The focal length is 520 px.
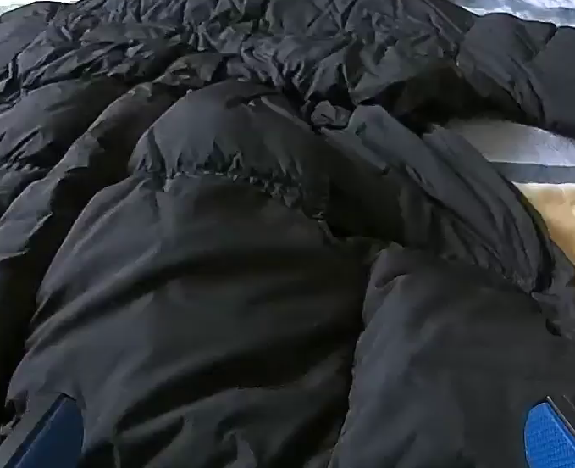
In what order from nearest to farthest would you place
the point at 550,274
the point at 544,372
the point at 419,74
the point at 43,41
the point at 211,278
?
the point at 544,372 < the point at 211,278 < the point at 550,274 < the point at 419,74 < the point at 43,41

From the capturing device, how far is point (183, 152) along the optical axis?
12.89 inches

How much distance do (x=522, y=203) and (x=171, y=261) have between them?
0.784ft

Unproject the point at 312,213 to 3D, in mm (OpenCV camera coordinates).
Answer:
(15, -12, 301)

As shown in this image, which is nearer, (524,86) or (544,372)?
(544,372)

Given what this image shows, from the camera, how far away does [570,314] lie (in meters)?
0.27

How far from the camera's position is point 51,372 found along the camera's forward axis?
219mm

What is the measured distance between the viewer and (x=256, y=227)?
0.903 feet

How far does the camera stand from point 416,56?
44.0 cm

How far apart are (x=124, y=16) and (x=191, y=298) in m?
0.50

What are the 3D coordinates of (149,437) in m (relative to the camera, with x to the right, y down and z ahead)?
(-0.057, 0.083, 0.199)

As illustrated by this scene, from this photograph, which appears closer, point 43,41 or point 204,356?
point 204,356

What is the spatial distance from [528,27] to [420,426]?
1.727 feet

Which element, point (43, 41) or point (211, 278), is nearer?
point (211, 278)

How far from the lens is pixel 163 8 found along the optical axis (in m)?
0.61

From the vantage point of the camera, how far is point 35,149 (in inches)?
13.31

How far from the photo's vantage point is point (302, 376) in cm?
22.7

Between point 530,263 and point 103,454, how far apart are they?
0.27 meters

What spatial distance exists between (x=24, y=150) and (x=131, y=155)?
0.288 ft

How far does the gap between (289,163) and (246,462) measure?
0.18m

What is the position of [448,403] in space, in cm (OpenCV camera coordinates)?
(6.5, 6.8, 19.7)

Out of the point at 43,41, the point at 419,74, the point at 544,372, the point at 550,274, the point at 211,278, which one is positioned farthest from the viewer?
the point at 43,41

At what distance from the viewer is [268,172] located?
316 mm
